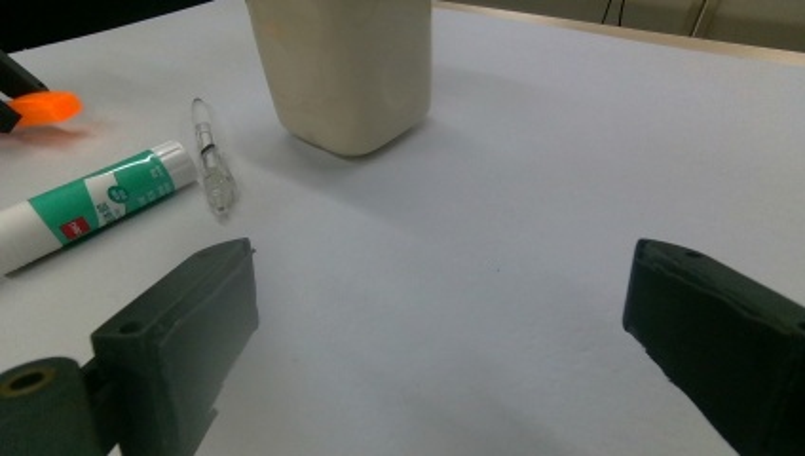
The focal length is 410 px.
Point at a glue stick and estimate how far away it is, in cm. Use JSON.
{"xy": [52, 221], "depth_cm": 18.6}
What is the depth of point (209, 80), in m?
0.348
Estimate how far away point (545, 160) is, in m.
0.234
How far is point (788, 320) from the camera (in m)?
0.062
